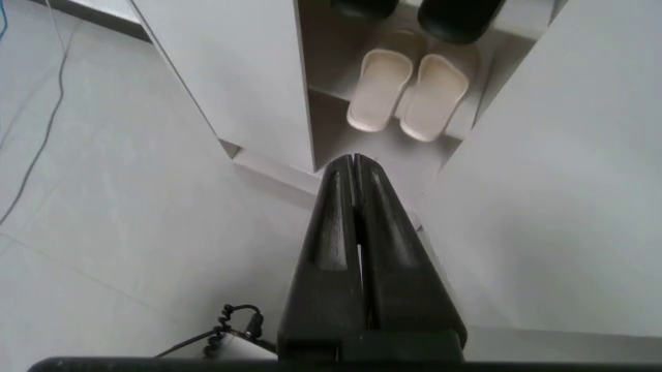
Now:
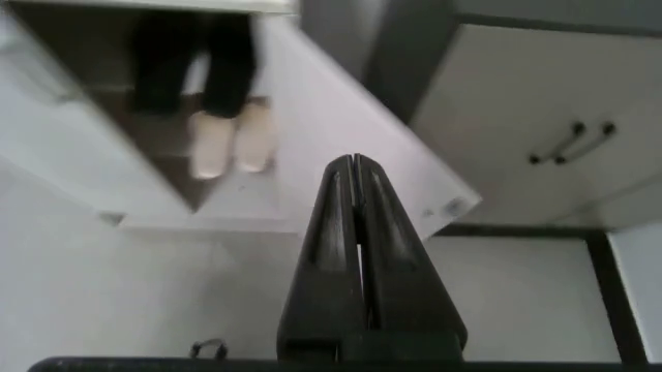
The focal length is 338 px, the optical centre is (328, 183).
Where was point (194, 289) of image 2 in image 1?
[286, 254]
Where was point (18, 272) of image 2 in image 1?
[136, 178]
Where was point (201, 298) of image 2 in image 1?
[289, 265]
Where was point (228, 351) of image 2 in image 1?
hidden
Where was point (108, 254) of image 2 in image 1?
[215, 189]
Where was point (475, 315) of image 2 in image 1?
out of view
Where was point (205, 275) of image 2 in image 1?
[301, 243]
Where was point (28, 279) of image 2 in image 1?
[142, 188]
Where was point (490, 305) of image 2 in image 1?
out of view
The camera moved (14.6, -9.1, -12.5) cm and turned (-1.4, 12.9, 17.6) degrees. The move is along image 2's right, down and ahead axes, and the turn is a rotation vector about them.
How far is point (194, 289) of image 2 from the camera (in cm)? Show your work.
In image 1: (286, 254)
Lens distortion: small
With the camera's turn undone = (286, 254) rotated by (1.4, -12.9, -17.6) degrees = (231, 270)
Parallax in x = 231 - 194 = 37 px
Pixels from centre = 231 - 328 = -97 px
Depth = (focal length * move right - pixels from centre * move ahead) / parallax = (338 * 14.6 - (-97) * (-12.5)) / 37 = (4934.8 - 1212.5) / 37 = 3722.3 / 37 = 100.6 cm
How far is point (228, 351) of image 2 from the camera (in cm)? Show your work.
In image 1: hidden, so can't triangulate
Depth ~ 96.5 cm
